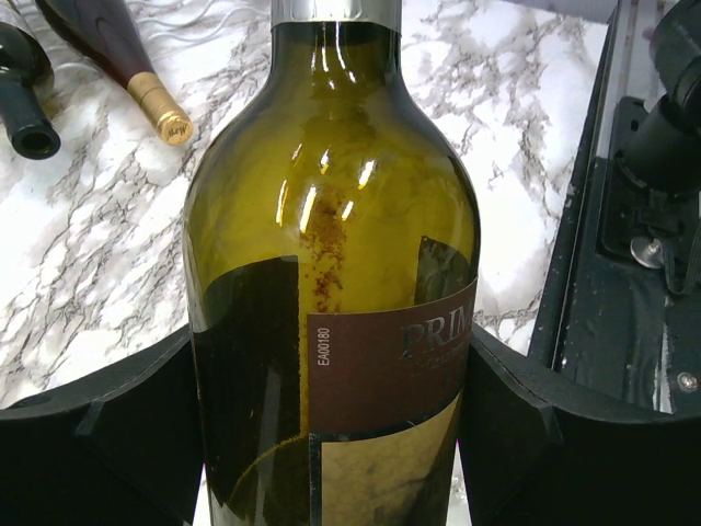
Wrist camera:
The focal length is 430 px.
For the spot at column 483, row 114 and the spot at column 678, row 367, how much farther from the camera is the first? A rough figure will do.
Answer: 13 centimetres.
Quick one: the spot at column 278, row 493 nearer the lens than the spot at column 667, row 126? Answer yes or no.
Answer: Yes.
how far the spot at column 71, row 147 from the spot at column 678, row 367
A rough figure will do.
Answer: 50 centimetres.
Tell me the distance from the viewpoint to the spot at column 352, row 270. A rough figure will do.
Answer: 8 centimetres.
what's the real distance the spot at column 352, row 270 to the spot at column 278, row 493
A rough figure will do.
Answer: 5 centimetres.
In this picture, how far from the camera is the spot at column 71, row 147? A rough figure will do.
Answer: 37 centimetres.
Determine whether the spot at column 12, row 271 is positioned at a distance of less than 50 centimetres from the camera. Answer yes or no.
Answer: Yes.
